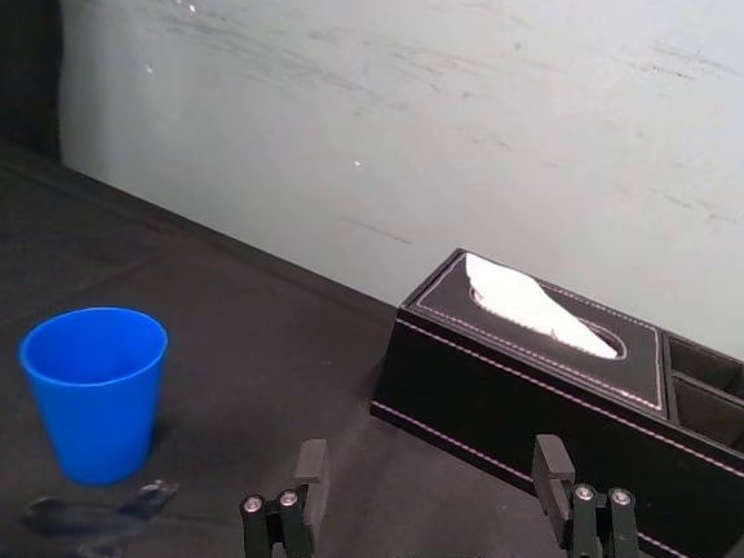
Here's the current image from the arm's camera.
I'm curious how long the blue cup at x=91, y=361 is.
9.3 cm.
